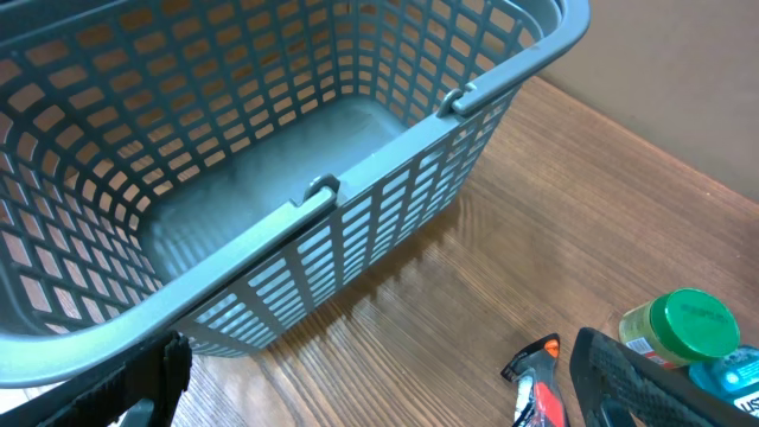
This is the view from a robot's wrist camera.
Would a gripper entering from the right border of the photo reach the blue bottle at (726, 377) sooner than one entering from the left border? yes
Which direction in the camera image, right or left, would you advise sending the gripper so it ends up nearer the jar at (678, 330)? right
